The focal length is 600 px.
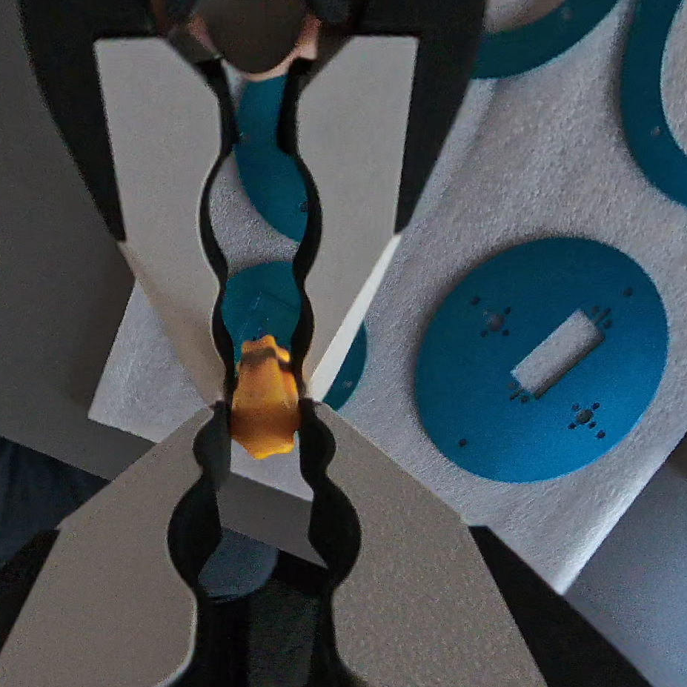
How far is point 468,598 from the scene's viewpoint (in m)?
0.08

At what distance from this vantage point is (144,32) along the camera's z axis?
133 mm

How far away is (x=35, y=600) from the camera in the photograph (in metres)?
0.07

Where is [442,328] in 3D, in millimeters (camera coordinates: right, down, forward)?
(44, -2, 293)

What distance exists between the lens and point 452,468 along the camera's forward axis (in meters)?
0.31

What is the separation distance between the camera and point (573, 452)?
1.040ft

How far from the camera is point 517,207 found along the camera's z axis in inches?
11.30

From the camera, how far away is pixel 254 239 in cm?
27.3

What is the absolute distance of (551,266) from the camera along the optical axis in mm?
293

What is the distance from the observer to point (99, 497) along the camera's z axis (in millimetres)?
94
